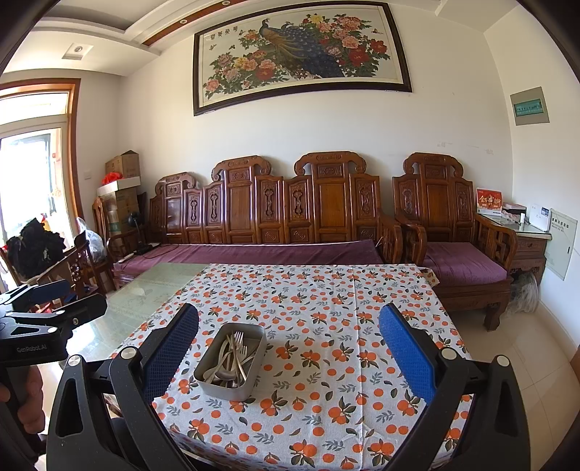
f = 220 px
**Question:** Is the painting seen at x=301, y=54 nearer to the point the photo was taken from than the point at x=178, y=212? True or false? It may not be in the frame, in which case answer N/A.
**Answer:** True.

